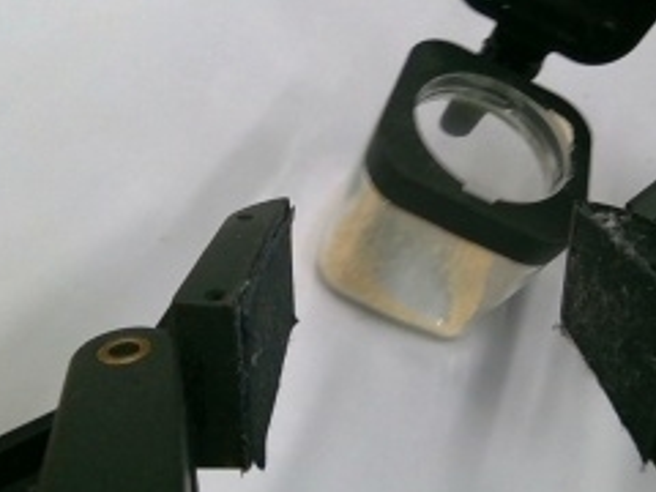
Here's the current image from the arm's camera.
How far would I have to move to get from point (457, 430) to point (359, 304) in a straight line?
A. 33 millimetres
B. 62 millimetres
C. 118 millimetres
B. 62 millimetres

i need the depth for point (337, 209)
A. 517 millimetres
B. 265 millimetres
B. 265 millimetres

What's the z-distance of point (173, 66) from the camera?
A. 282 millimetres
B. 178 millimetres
A. 282 millimetres

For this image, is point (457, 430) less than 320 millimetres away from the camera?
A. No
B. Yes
B. Yes

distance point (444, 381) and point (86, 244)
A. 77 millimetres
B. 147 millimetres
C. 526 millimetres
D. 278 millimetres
B. 147 millimetres

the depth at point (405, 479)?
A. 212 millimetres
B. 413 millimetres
A. 212 millimetres

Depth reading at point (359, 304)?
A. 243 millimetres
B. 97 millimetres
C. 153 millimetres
A. 243 millimetres

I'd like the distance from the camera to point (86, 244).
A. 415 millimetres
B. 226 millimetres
B. 226 millimetres

